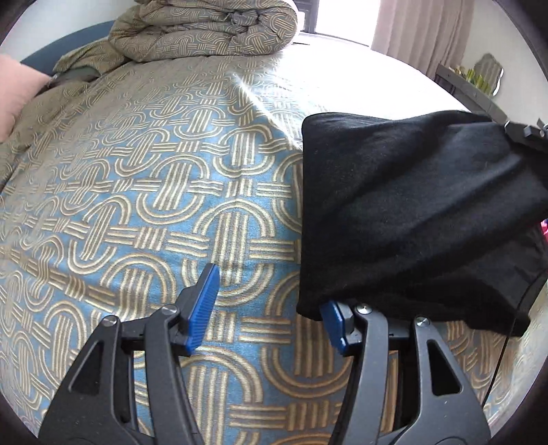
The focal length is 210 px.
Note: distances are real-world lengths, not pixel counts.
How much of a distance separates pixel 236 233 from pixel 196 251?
30mm

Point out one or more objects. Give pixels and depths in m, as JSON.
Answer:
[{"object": "bed", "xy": [144, 212], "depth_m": 0.149}]

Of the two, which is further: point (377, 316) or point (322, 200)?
point (322, 200)

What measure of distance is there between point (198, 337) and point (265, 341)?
0.147 ft

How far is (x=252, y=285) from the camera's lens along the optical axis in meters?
0.124

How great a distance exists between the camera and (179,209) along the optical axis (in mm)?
152

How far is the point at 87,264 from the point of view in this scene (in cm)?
11.9

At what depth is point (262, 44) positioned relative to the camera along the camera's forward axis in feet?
1.292

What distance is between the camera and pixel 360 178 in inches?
3.99

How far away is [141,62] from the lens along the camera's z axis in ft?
1.457

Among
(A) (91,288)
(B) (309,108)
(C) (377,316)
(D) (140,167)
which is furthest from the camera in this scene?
(B) (309,108)

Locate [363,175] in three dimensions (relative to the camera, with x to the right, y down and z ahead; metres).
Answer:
(0.051, -0.023, 0.101)

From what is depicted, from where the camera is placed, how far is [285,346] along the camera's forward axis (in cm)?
10.1

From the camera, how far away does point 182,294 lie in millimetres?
88

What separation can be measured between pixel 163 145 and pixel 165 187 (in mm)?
69

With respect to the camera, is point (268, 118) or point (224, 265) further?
point (268, 118)

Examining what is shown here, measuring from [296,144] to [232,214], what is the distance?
0.336 feet

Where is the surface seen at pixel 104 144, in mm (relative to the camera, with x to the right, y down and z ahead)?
(-222, -103, 213)
